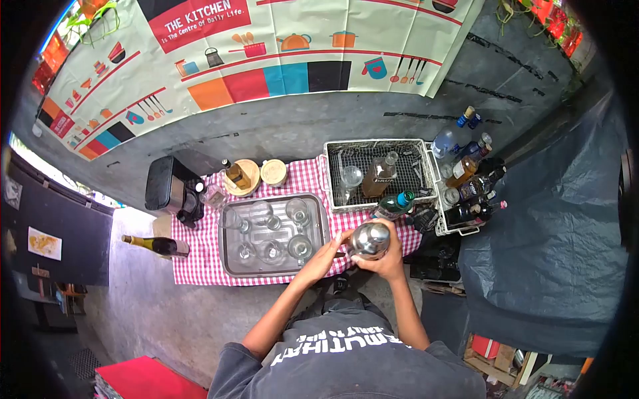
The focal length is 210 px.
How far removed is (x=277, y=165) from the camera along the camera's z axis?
0.764 meters

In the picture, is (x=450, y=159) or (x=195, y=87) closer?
(x=195, y=87)

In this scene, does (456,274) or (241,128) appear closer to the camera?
(241,128)

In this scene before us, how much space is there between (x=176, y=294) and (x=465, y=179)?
7.238 feet

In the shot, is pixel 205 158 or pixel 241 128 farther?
pixel 205 158

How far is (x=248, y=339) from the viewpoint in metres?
0.346

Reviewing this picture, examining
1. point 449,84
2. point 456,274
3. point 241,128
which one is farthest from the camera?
point 456,274

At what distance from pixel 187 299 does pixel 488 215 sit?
1946mm

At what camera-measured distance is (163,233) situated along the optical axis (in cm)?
107.0

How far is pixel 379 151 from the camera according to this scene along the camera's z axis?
790 mm

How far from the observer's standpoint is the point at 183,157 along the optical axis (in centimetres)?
68.8

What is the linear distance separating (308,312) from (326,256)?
20.3 cm

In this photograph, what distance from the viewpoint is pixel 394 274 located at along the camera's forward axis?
0.381m

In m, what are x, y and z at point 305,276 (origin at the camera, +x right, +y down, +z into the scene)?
(-0.030, 0.150, 0.387)

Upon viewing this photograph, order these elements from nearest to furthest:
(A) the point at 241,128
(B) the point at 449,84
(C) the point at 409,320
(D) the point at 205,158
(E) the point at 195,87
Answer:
(C) the point at 409,320, (E) the point at 195,87, (B) the point at 449,84, (A) the point at 241,128, (D) the point at 205,158

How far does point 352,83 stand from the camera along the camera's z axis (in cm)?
48.5

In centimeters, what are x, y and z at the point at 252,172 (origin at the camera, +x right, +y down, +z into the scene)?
(-27.0, -11.1, 77.5)

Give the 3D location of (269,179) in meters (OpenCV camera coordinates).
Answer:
(-0.189, -0.078, 0.749)

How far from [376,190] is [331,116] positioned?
0.296 meters

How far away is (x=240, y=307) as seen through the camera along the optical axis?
50.64 inches

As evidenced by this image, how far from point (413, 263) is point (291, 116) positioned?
1.135 m

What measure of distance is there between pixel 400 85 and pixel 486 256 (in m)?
0.801

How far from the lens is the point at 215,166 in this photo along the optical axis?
809 mm
